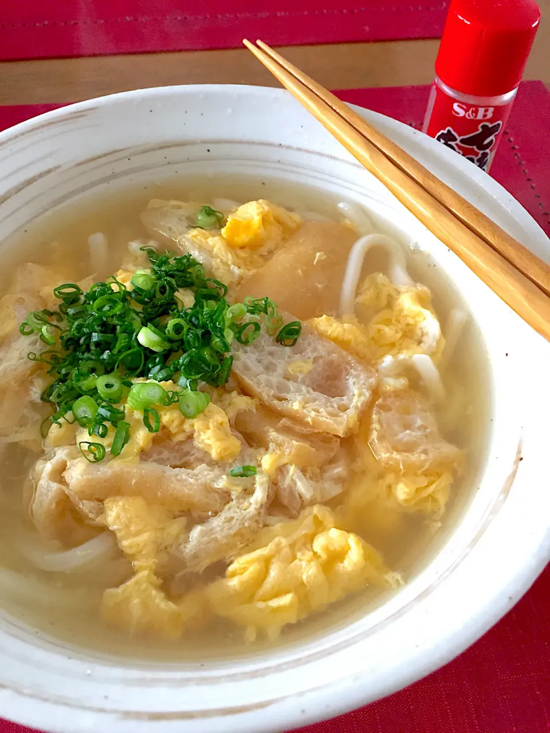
Checking the shaker label near (x=467, y=127) against the chopped green onion near (x=142, y=343), the farther from the camera turns out to be the shaker label.
The distance from the camera to the scrambled egg near (x=295, y=574) is 28.4cm.
From the viewpoint of this photo, point (x=86, y=552) is 29.3cm away.
